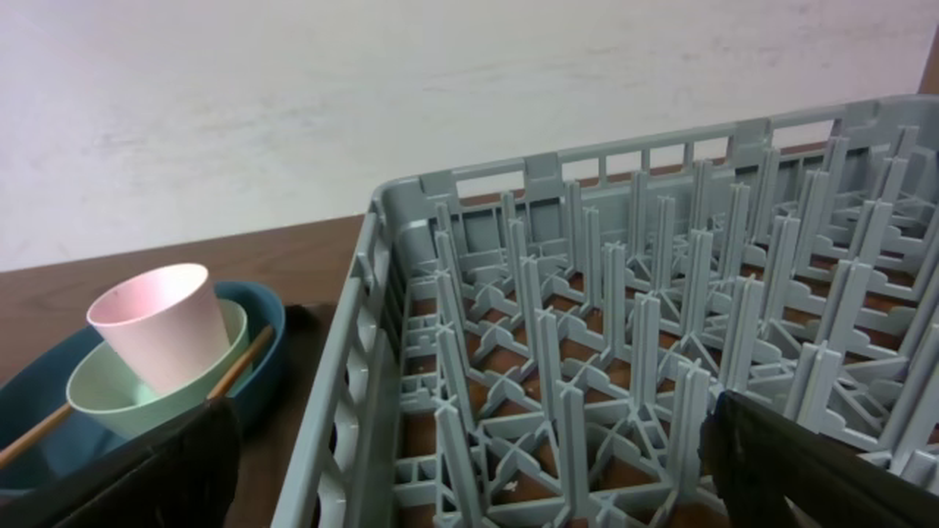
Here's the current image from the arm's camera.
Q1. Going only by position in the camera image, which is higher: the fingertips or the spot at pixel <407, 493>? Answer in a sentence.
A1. The fingertips are higher in the camera image.

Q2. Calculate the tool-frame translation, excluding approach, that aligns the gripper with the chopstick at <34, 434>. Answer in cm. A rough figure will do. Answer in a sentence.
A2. The gripper should go 27 centimetres to the left and 15 centimetres down.

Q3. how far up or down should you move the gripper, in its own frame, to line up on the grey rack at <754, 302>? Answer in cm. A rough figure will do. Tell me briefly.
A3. Move 5 centimetres down.

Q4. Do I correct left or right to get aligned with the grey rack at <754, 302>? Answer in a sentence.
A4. Relative to my fingers, the grey rack at <754, 302> is on my right.

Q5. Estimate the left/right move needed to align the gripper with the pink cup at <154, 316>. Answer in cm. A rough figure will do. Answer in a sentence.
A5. The lateral shift required before the jaws line up with the pink cup at <154, 316> is 20 centimetres to the left.

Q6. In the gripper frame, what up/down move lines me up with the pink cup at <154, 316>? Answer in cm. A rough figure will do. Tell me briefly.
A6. Shift 9 centimetres down.

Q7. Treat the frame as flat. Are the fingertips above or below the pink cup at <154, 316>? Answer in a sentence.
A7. The fingertips appear below the pink cup at <154, 316> in the frame.

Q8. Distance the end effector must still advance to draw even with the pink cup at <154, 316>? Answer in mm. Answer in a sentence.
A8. Along the gripper's pointing direction, the pink cup at <154, 316> lies ahead of the fingertips by 188 millimetres.

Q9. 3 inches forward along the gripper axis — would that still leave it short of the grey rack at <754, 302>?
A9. Yes

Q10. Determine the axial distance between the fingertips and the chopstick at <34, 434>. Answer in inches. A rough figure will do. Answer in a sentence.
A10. The fingertips would draw even with the chopstick at <34, 434> after a forward move of 6 inches.

